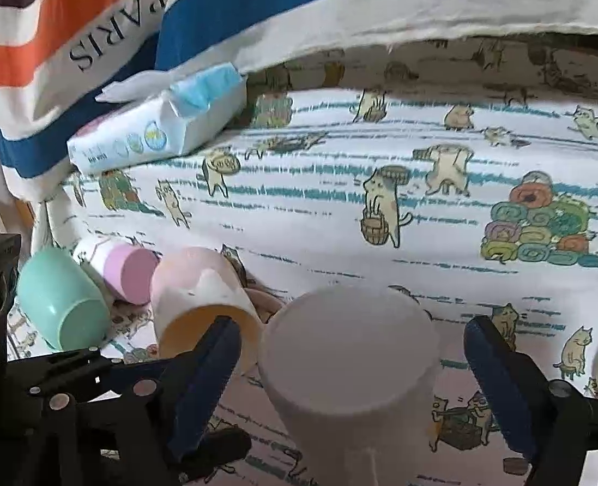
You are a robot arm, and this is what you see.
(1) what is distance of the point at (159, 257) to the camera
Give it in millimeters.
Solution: 368
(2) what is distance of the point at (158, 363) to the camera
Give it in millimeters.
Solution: 184
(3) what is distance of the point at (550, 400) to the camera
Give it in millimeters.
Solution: 59
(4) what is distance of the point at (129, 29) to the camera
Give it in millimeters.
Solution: 278
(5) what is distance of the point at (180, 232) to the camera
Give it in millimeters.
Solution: 318
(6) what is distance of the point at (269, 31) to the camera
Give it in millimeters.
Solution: 257
